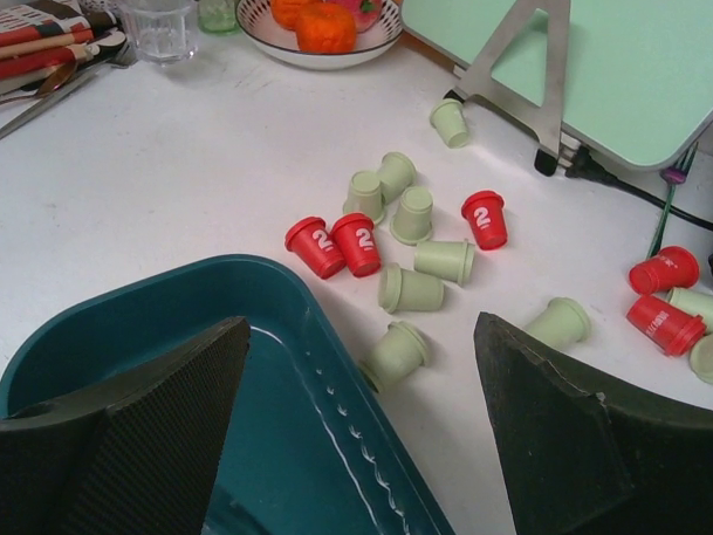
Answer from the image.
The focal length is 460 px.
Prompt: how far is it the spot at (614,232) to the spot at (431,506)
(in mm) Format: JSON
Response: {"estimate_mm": 324}

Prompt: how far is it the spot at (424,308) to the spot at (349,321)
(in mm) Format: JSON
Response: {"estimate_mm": 55}

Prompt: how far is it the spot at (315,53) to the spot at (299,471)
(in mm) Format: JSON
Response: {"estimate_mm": 439}

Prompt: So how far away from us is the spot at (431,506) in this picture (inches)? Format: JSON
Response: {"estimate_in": 8.0}

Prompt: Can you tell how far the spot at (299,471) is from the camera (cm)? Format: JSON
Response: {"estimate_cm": 26.7}

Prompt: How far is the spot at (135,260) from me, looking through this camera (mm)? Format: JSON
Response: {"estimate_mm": 358}

